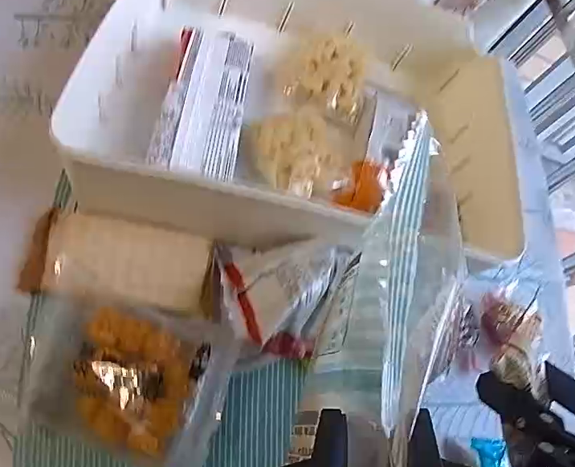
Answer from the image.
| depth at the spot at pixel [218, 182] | 10.6 inches |
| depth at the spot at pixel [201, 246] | 12.9 inches |
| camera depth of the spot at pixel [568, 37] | 22.3 inches |
